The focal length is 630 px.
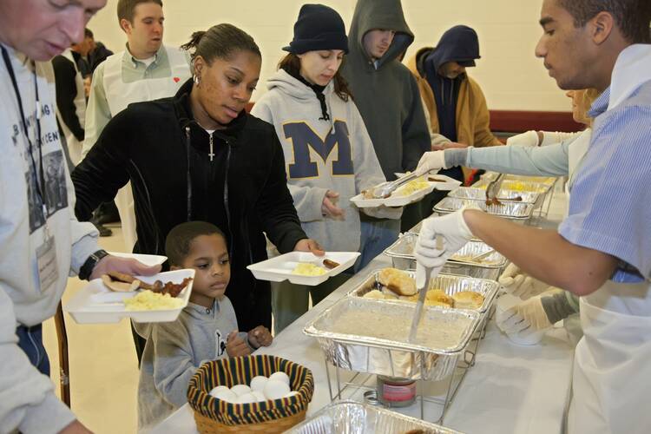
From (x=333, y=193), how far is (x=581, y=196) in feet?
3.92

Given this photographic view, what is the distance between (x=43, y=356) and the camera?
110 centimetres

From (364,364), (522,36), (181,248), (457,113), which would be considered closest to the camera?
(364,364)

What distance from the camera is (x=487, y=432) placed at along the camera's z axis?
1.12m

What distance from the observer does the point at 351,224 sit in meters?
2.33

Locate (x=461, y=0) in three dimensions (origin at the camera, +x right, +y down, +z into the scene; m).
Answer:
(1.10, -1.76, 5.16)

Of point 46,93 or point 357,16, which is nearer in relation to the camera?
point 46,93

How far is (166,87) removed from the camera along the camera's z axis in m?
3.03

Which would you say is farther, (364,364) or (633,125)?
(364,364)

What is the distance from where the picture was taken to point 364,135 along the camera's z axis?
7.88 feet

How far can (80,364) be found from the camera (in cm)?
289

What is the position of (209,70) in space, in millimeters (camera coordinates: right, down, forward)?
(-296, -373, 1619)

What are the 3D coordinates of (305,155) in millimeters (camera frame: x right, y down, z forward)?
(-68, -213, 2203)

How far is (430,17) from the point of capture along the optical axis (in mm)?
5266

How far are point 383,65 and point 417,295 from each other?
4.86ft

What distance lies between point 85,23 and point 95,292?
0.49m

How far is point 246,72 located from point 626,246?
1.02 meters

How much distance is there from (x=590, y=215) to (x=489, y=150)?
4.05ft

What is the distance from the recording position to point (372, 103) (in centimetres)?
268

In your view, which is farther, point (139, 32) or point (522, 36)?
point (522, 36)

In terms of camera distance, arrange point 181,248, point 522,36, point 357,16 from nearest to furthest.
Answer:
point 181,248 < point 357,16 < point 522,36

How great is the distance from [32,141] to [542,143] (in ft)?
7.29

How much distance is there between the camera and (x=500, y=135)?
207 inches
